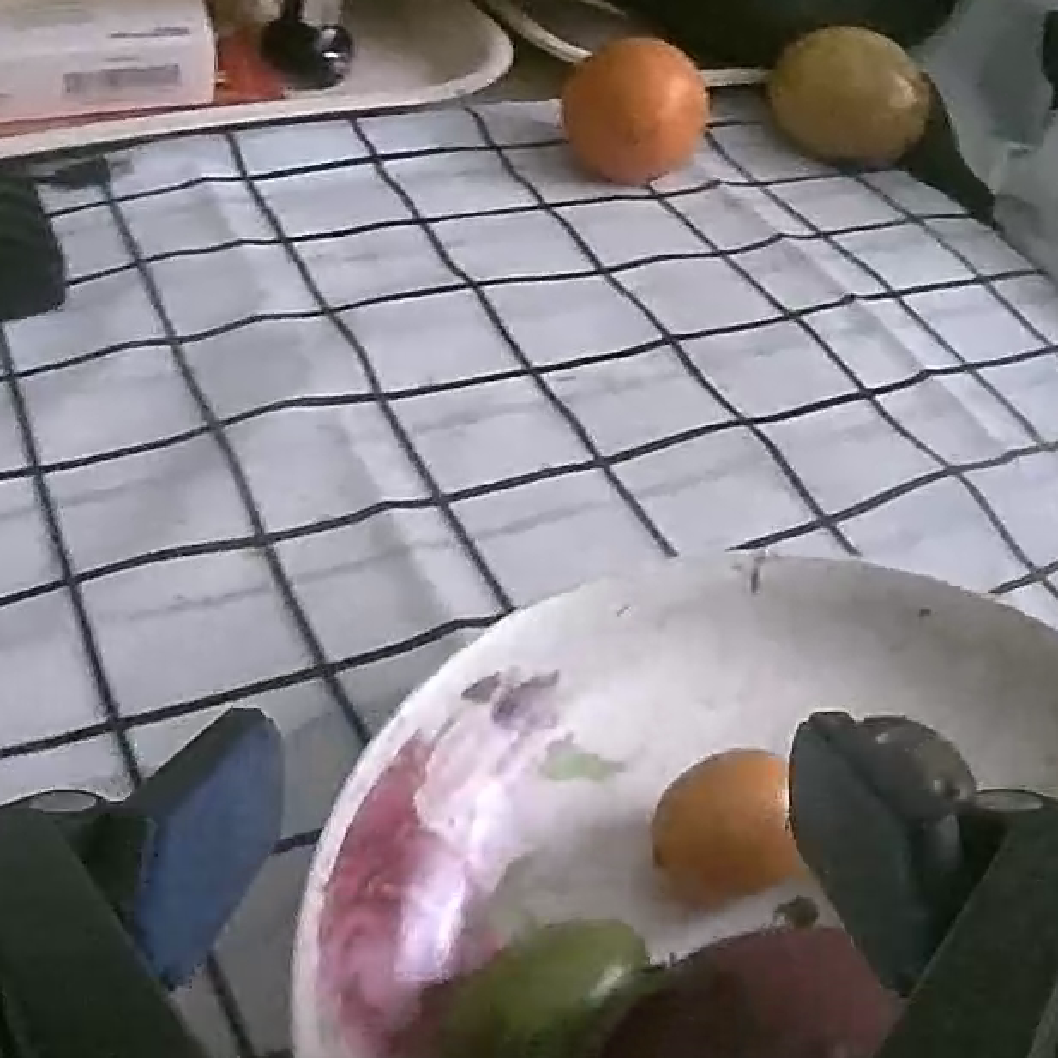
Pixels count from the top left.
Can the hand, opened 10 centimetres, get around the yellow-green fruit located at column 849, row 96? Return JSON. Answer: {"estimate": true}
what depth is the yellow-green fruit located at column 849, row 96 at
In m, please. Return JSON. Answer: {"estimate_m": 0.468}
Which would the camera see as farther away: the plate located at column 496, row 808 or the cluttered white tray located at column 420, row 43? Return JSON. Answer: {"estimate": "cluttered white tray"}
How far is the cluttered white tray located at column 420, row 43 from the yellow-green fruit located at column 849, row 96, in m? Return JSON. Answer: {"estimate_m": 0.171}
